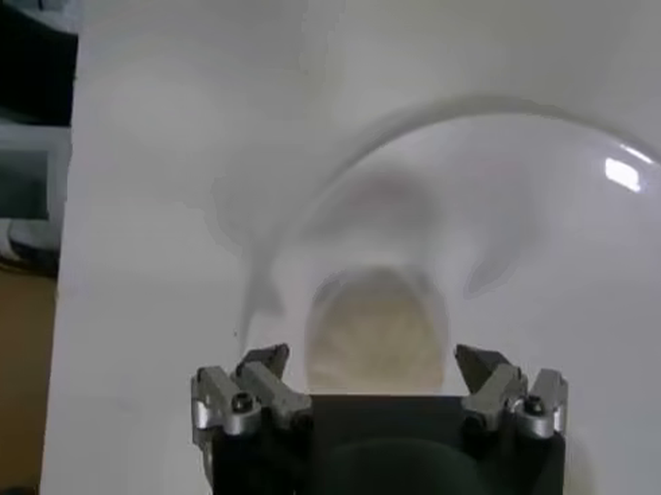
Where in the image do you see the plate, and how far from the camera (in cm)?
(590,271), 27.3 cm

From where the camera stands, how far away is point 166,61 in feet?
0.976

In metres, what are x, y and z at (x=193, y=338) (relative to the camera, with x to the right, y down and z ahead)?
(-0.086, 0.057, 0.282)

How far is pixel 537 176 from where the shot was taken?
0.884ft

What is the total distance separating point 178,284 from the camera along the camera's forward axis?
0.934ft

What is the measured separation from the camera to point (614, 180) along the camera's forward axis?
10.41 inches

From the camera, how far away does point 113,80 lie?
0.298 m

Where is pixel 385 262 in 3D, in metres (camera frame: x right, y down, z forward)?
(0.035, 0.010, 0.274)

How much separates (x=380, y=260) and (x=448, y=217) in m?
0.051

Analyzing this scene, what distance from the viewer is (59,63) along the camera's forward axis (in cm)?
77.4

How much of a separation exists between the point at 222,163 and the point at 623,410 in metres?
0.302

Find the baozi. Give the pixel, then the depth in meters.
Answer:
(372, 336), 0.274 meters

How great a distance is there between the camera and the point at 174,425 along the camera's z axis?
277 millimetres

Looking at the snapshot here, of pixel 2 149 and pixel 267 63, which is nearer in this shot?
pixel 267 63

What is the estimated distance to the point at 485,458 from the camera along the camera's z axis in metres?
0.133

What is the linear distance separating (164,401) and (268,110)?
19.6 centimetres

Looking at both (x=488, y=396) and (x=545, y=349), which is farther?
(x=545, y=349)

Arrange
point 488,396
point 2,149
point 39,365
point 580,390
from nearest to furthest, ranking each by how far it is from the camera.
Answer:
point 488,396, point 580,390, point 2,149, point 39,365

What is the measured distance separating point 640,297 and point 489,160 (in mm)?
132
